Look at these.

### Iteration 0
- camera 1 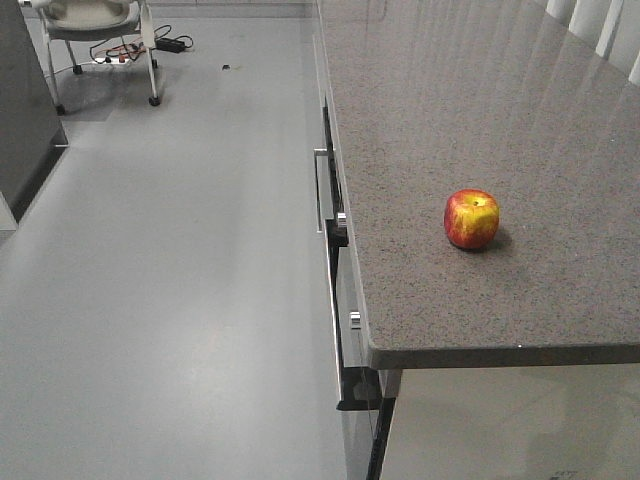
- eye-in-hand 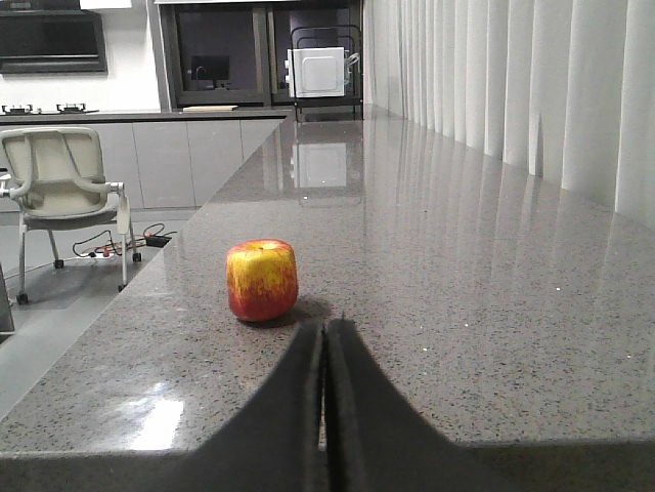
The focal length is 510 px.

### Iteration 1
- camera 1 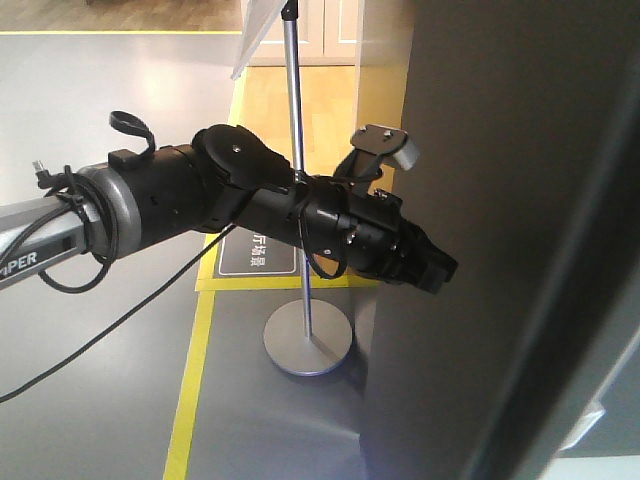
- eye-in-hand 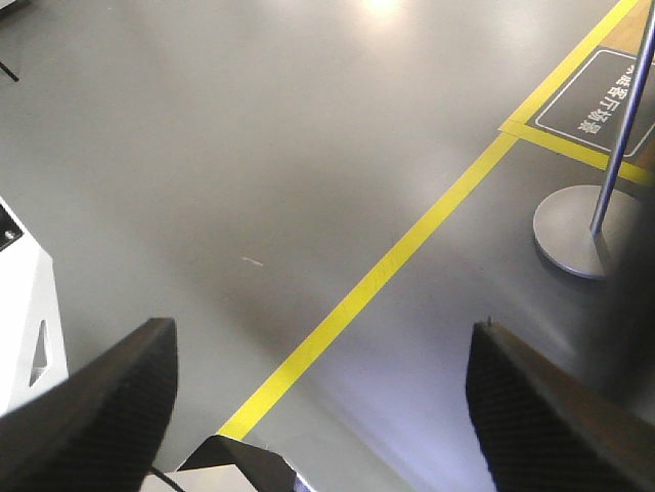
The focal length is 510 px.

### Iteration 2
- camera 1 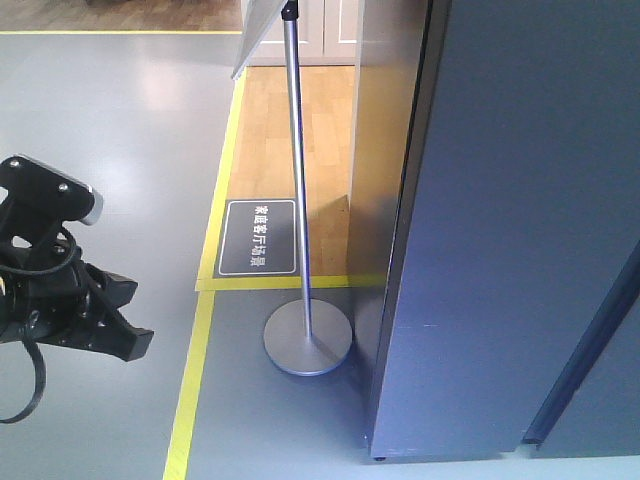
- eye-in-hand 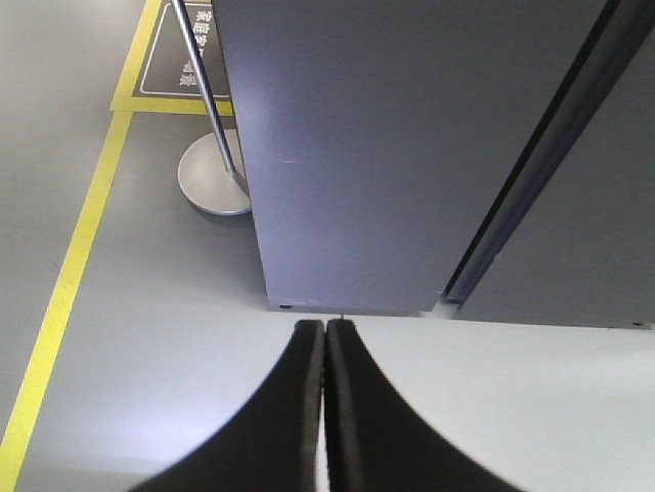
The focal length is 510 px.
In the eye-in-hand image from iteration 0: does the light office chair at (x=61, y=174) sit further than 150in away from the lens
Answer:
No
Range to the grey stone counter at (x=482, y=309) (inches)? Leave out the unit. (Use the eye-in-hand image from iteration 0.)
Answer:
18.4
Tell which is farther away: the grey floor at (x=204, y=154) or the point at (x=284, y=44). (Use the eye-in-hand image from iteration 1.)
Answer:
point at (x=284, y=44)
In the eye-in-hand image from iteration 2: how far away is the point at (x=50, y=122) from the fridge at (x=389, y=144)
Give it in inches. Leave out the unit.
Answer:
47.1
